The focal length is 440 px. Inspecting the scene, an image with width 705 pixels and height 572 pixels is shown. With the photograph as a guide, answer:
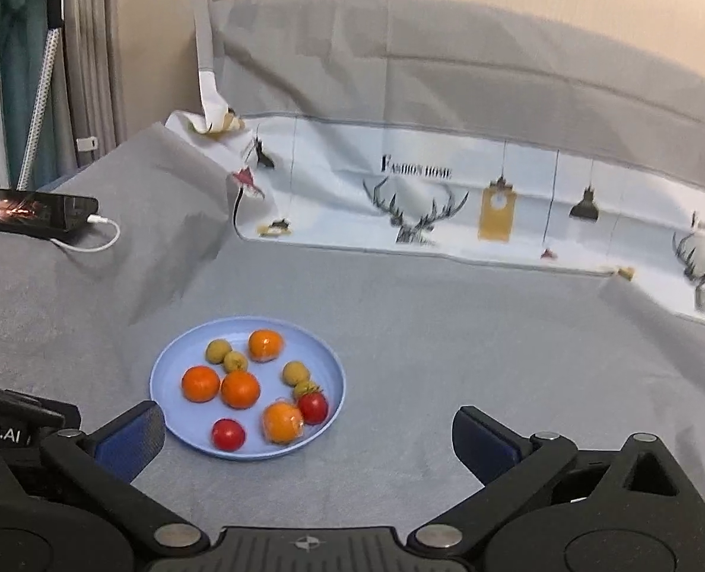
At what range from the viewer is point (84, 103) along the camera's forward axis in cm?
80.9

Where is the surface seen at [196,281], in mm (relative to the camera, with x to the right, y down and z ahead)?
(-215, -7, 590)

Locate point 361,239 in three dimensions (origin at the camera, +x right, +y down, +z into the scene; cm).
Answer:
(1.5, -7.9, 76.0)

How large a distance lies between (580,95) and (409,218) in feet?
1.303

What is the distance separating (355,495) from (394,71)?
66.7 centimetres

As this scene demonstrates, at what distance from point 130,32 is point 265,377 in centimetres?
101.0

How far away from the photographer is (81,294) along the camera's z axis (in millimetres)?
385

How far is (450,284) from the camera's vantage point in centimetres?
66.3

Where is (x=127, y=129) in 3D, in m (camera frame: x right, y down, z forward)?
(-0.612, -0.443, 1.065)

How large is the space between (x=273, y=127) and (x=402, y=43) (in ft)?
0.911

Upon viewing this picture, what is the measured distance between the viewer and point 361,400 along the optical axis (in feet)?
1.508

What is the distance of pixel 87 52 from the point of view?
2.521 ft

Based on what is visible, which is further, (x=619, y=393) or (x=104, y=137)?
(x=104, y=137)

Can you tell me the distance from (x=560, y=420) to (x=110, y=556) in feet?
1.648

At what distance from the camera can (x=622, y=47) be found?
624mm

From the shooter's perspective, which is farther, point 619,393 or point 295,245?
point 295,245

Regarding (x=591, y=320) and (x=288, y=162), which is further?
(x=288, y=162)

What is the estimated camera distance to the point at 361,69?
722 mm

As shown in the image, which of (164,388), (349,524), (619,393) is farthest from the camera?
(619,393)

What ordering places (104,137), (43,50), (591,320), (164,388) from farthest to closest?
(104,137) > (43,50) > (591,320) > (164,388)

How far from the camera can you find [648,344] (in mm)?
569

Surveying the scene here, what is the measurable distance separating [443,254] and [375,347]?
263mm

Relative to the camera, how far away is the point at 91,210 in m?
0.409
